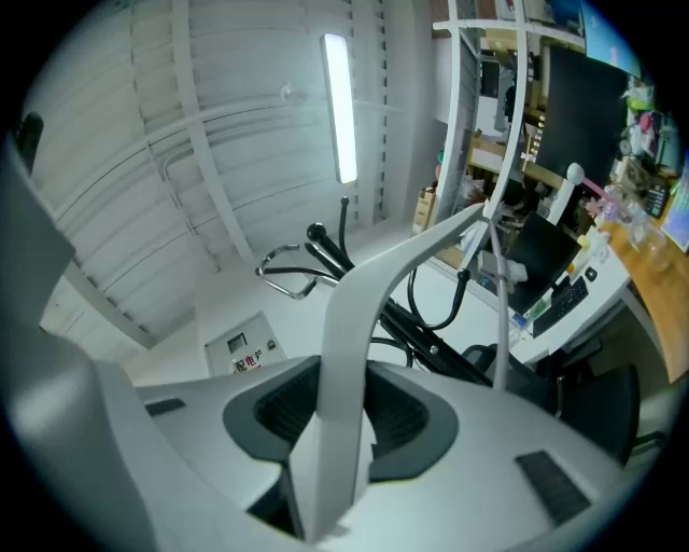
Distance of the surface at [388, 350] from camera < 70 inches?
Yes
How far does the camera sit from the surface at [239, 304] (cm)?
108.6 centimetres
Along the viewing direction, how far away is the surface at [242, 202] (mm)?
1239 millimetres
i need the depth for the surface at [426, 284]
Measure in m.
1.425 metres
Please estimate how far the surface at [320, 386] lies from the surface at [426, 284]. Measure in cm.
156.1 centimetres
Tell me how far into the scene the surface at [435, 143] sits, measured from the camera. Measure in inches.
70.8 inches
